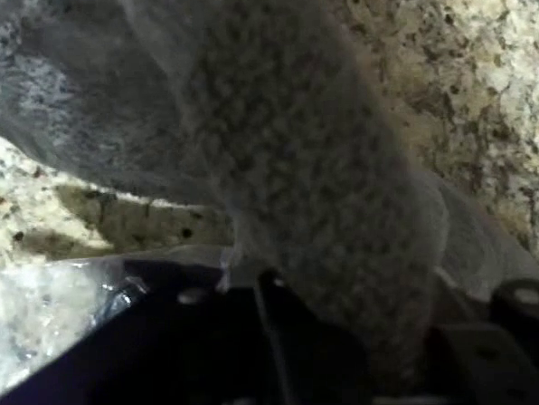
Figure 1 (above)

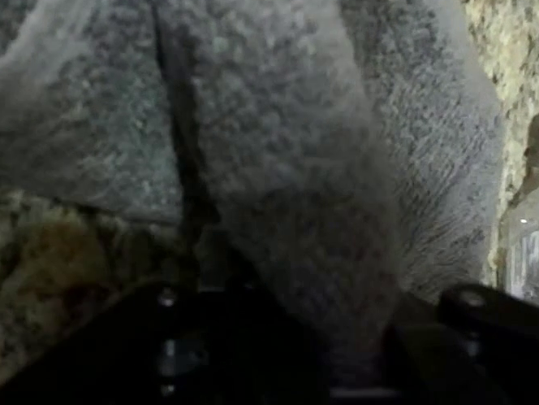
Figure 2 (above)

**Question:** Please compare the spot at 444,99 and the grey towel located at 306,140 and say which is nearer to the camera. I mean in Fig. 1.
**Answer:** The grey towel located at 306,140

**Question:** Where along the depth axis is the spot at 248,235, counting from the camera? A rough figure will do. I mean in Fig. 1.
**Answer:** 116 mm

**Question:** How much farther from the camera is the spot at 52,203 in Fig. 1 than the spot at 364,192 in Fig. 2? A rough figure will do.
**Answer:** 205 mm

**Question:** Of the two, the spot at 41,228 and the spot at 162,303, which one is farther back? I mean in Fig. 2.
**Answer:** The spot at 41,228

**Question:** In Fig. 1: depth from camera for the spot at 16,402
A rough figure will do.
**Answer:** 91 mm

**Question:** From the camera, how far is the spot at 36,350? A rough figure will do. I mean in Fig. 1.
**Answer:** 298 mm

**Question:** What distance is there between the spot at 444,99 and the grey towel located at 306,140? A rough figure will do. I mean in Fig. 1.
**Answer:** 295 mm

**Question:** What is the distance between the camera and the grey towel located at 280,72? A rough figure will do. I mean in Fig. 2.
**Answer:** 103 mm

